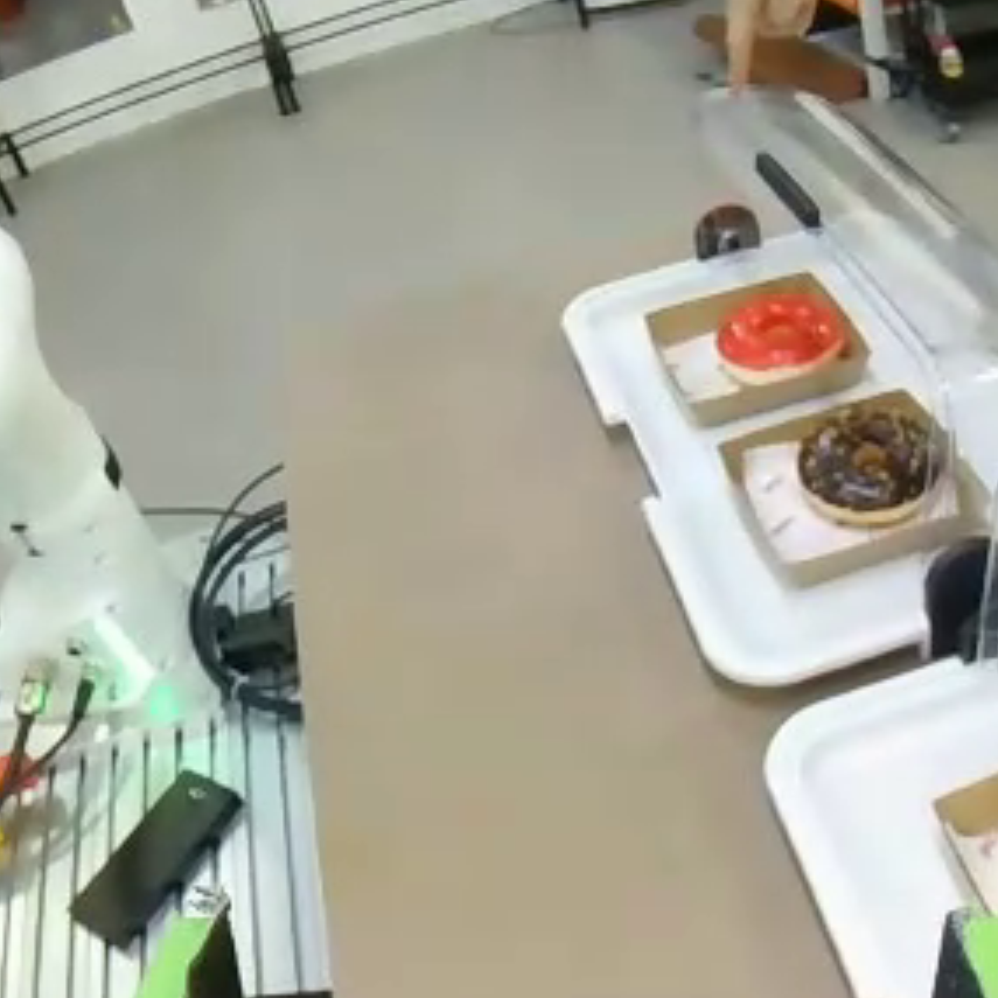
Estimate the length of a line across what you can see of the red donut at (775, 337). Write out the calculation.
Physical span ~ 9.4 cm
Opposite edges: (719, 355), (836, 317)
Span in pixels = sqrt((836 - 719)**2 + (355 - 317)**2) = 123 px
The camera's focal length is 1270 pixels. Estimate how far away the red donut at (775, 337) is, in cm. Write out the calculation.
Depth = focal length * physical span / span in pixels = 1270 * 9.4 / 123 = 97.1 cm
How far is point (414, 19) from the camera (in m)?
4.159
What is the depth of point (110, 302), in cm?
325.2
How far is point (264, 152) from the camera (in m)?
3.763
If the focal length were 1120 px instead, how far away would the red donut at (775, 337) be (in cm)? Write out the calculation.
Depth = focal length * physical span / span in pixels = 1120 * 9.4 / 123 = 85.6 cm
